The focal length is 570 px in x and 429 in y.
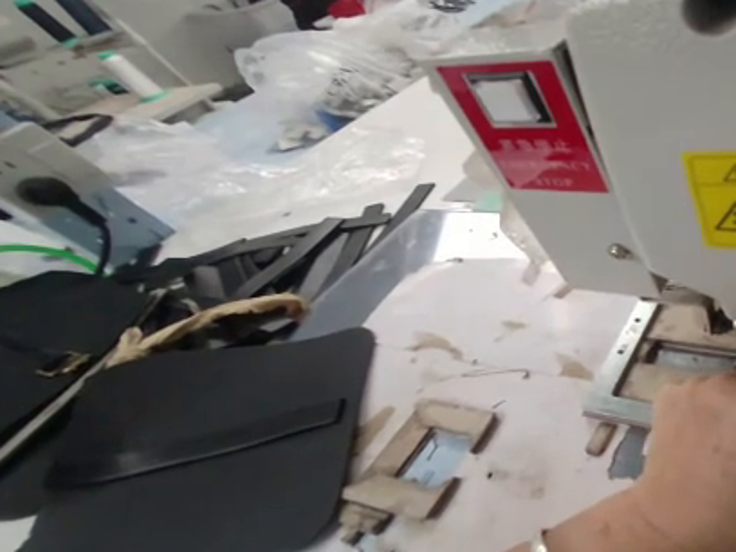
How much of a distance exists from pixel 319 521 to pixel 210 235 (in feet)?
1.63

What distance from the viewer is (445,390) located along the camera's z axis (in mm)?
367

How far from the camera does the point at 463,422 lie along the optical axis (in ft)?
1.10

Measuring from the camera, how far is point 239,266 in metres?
0.65

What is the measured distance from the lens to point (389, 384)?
39.3cm

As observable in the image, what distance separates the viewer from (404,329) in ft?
1.41

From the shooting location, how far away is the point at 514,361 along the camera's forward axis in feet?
1.17

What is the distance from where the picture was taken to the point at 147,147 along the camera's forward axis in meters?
1.20

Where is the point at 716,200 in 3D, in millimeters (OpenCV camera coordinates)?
(85, -27, 129)

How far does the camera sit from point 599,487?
26.3 cm

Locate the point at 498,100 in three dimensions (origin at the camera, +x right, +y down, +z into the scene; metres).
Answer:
(0.032, -0.061, 0.151)

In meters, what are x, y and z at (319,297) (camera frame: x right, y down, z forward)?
(-0.034, 0.024, 0.539)

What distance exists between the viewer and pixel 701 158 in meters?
0.12
